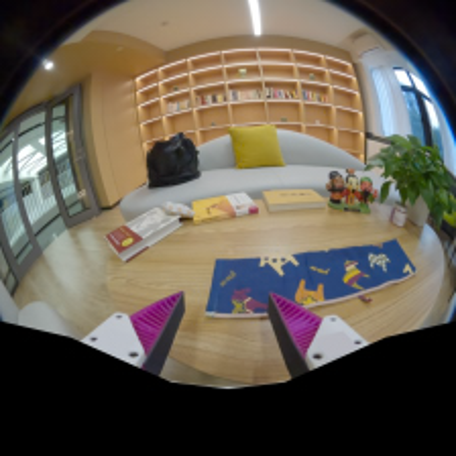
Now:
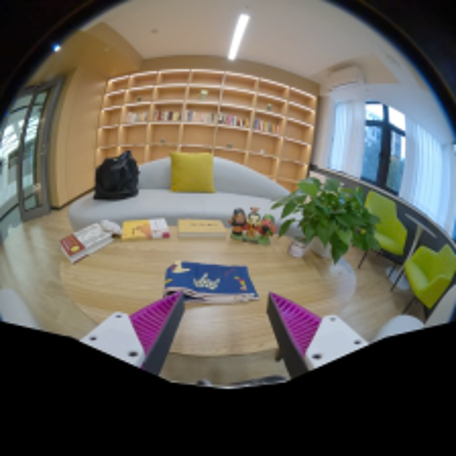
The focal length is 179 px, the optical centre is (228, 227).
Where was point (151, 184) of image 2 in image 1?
[213, 164]
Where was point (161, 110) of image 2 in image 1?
[203, 95]
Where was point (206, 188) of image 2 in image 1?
[275, 161]
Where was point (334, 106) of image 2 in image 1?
[370, 72]
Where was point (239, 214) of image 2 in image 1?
[336, 178]
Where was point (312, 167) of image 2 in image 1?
[368, 135]
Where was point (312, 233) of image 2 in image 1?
[413, 195]
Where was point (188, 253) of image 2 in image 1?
[289, 229]
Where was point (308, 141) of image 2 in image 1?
[358, 108]
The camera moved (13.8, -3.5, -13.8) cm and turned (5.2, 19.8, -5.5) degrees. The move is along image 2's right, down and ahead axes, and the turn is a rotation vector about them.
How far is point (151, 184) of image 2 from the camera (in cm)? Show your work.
Same point in image 1: (213, 164)
Lens distortion: too large to triangulate
Depth by eye ≈ 150.2 cm
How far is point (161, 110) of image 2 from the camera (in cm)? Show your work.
Same point in image 1: (203, 95)
Lens distortion: too large to triangulate
Depth by eye ≈ 240.1 cm
